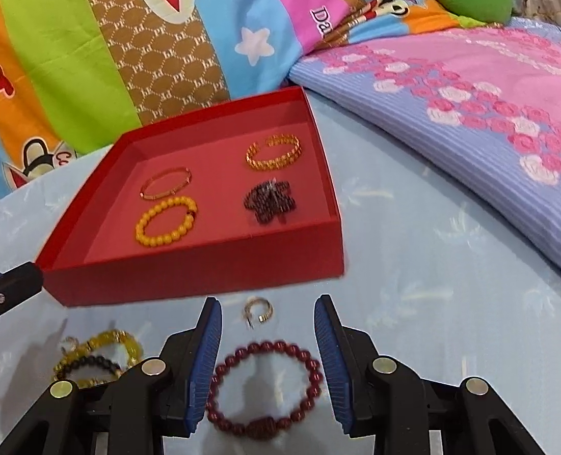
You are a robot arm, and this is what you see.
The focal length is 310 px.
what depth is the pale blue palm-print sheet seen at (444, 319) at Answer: 0.160 metres.
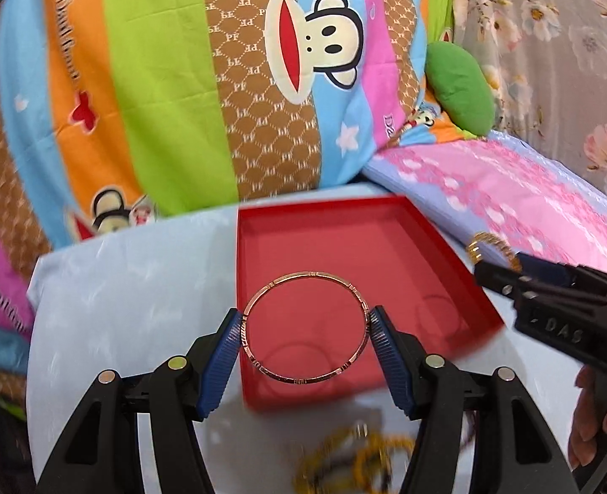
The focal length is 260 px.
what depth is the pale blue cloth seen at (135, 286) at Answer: 0.284 metres.
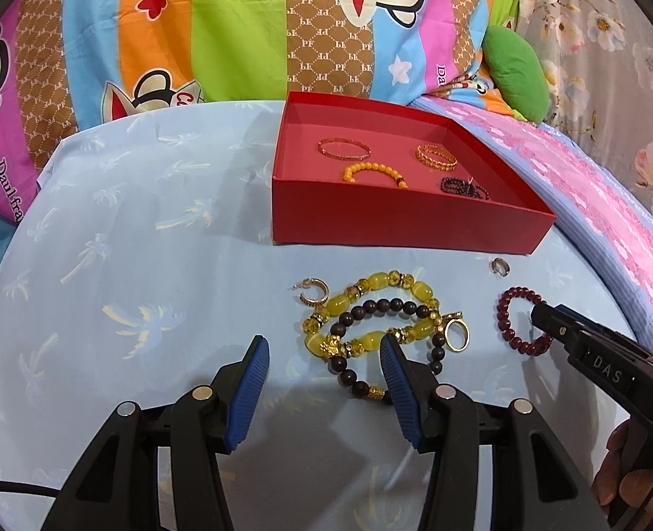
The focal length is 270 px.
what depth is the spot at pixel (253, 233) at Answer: 0.186 metres.
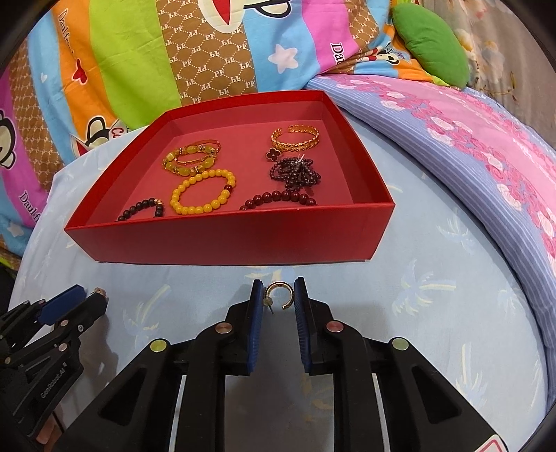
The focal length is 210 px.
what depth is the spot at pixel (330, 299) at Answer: 0.120 metres.
